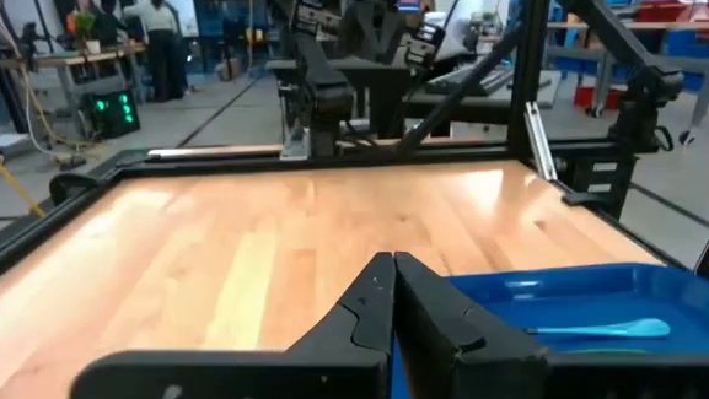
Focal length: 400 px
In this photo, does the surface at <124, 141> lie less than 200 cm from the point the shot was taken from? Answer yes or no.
No

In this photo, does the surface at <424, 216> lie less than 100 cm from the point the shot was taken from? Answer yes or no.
Yes

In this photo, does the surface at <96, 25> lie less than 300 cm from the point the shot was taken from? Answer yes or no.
No

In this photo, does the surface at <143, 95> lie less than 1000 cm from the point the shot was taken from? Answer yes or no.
Yes

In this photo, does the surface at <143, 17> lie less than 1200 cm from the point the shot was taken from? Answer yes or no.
Yes

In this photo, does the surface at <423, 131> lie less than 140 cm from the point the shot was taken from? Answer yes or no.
Yes

